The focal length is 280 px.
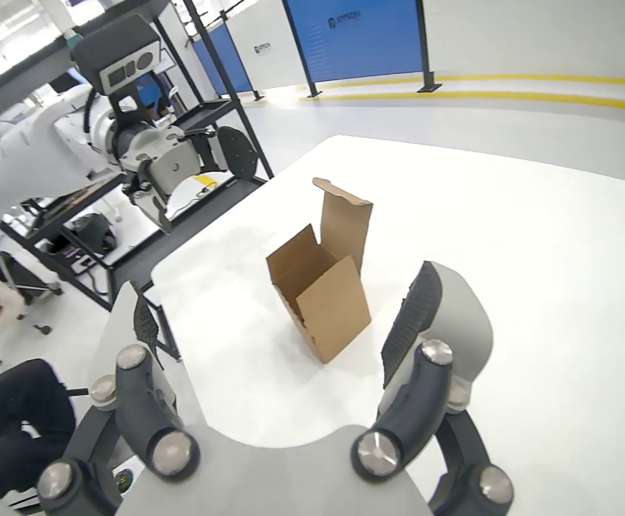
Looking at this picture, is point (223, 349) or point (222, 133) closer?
point (222, 133)

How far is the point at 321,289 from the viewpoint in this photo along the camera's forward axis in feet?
0.904

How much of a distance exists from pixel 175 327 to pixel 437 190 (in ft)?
1.605

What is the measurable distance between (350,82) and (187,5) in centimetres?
259.2

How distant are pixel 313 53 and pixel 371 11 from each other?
2.332 ft

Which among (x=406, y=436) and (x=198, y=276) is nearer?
(x=406, y=436)

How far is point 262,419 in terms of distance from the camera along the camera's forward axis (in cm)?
30.6

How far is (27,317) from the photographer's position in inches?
70.42

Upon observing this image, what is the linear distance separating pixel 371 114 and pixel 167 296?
2255 mm

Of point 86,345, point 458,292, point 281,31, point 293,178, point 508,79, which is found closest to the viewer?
point 458,292

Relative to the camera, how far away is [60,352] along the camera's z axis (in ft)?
4.673

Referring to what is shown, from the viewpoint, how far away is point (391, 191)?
50.6 cm

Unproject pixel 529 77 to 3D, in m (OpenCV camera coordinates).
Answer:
(1.398, -1.151, 1.792)

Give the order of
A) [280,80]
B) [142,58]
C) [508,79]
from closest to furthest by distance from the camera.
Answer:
1. [142,58]
2. [508,79]
3. [280,80]

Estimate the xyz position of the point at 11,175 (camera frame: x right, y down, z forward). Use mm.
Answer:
(-379, -102, 297)

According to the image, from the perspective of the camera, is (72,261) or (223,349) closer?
(223,349)

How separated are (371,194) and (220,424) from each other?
422 mm

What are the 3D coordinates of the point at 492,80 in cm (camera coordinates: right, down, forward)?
(125.2, -122.4, 195.3)

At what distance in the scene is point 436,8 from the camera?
5.867ft

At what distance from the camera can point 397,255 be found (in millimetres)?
405

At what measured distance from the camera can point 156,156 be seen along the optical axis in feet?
0.870

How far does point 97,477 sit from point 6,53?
5.546 meters

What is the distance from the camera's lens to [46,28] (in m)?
3.029
